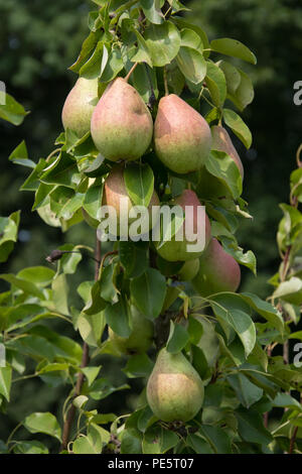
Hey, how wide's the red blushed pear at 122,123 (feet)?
0.2 feet
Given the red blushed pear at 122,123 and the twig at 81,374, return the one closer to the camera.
the red blushed pear
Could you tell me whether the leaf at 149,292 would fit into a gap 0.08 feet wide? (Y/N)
N
